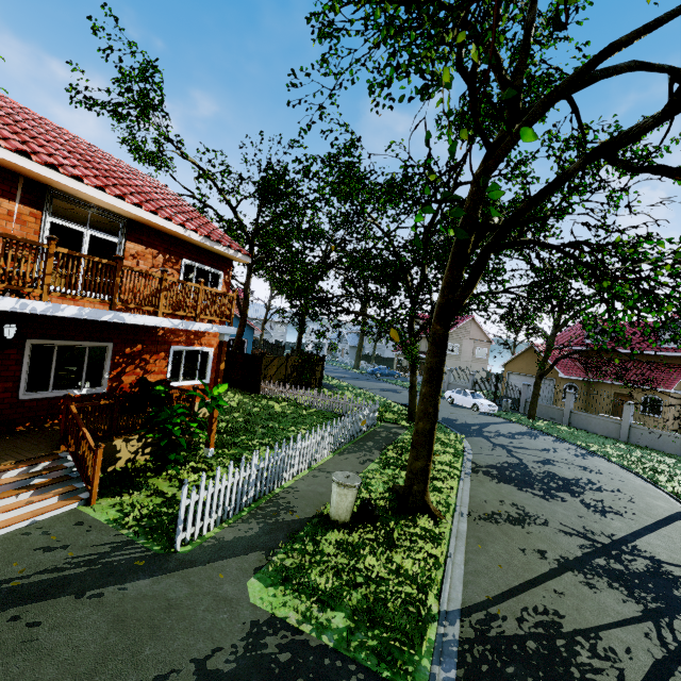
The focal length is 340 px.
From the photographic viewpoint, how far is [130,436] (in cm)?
841

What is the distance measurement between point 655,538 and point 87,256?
47.9 feet

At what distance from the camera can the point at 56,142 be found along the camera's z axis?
9.18 meters

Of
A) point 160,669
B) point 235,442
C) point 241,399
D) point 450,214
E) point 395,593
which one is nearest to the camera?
point 450,214

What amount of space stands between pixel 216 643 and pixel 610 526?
10.2 meters

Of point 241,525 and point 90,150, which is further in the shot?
point 90,150

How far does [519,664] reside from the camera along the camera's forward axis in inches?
181

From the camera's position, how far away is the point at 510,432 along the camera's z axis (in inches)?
786

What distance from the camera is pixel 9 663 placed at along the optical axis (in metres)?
3.64

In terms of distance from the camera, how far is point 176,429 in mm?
7770

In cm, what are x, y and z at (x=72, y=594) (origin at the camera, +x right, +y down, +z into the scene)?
(-361, 342, 459)

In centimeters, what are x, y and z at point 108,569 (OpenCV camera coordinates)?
(-348, 344, 510)

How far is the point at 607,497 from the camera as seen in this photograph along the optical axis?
11336 mm

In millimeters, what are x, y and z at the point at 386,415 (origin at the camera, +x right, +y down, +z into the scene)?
(2621, 4248, 19281)

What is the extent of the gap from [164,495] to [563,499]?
11.4m

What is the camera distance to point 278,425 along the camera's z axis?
46.3 ft

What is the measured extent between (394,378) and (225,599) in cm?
4112

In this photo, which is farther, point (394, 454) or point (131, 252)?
point (394, 454)

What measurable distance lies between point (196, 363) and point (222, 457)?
5596mm

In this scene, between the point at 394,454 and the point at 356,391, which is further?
the point at 356,391

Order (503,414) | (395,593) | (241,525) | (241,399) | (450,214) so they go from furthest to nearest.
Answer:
1. (503,414)
2. (241,399)
3. (241,525)
4. (395,593)
5. (450,214)

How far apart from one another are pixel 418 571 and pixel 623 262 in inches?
288

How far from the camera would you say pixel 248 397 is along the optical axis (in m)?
18.0
